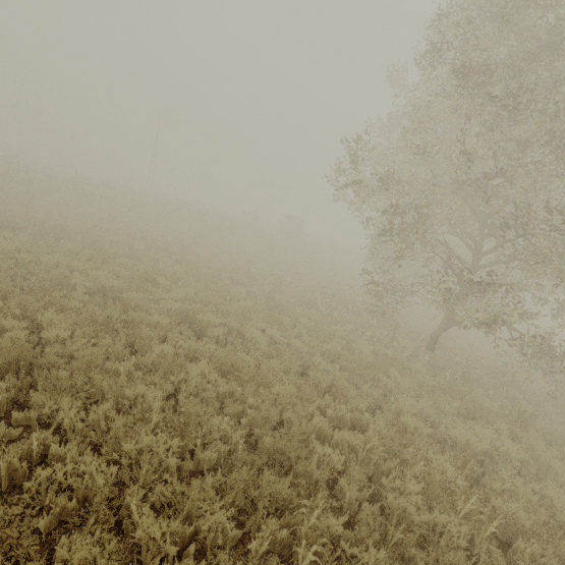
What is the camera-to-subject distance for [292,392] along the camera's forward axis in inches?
234

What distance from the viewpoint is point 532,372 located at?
529 inches

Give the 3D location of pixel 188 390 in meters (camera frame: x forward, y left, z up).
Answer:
(5.77, 1.69, -1.93)

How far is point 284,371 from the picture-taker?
7535mm

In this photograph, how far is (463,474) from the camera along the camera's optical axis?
5.58m

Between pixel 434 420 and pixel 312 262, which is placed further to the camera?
pixel 312 262

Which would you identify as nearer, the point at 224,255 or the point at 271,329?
the point at 271,329

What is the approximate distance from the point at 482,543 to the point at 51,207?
2226 centimetres

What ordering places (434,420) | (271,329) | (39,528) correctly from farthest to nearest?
(271,329) → (434,420) → (39,528)

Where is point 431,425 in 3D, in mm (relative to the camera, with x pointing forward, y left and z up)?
(7723, -3411, -3295)

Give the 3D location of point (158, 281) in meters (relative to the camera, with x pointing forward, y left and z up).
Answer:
(10.70, 4.17, 0.03)

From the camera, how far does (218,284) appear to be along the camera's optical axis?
1205 centimetres

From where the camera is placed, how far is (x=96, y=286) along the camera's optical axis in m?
8.64

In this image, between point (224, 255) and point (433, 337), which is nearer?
point (433, 337)

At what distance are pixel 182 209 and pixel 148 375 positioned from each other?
2606cm

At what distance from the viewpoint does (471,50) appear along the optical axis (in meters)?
8.54

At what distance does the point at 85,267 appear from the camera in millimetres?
9962

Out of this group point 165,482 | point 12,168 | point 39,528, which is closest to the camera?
point 39,528

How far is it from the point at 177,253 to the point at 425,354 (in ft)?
38.6

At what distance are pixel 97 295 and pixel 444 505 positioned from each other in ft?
27.3

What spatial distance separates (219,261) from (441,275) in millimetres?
10619

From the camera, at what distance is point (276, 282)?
595 inches

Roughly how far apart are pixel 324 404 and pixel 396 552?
9.32 feet
